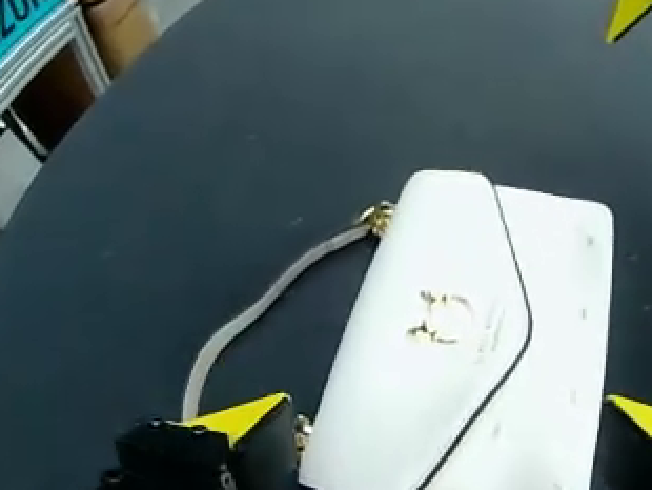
[request] What's the distance from my viewpoint to the surface at (549, 379) in centimeters? Just the number.
[reply] 18.0
[request] Give me the range from the camera to the plain gold clasp at (444, 314). Measure in centimeters. Just the number.
[reply] 21.0
[request] What distance is the bag at (501, 383) from the camera at in centimeters? Just the number.
[reply] 18.3
